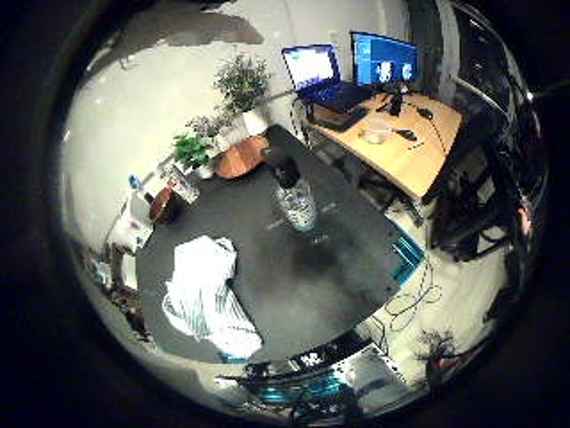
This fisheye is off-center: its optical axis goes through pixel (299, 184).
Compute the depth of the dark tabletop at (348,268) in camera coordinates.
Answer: 260 mm
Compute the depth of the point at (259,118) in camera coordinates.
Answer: 607 mm
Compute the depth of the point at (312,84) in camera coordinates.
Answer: 600 mm
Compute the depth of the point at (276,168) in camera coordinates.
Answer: 186 mm
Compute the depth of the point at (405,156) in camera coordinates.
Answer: 443 mm
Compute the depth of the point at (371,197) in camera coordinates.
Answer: 1172 mm
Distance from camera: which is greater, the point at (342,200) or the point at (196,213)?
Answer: the point at (196,213)
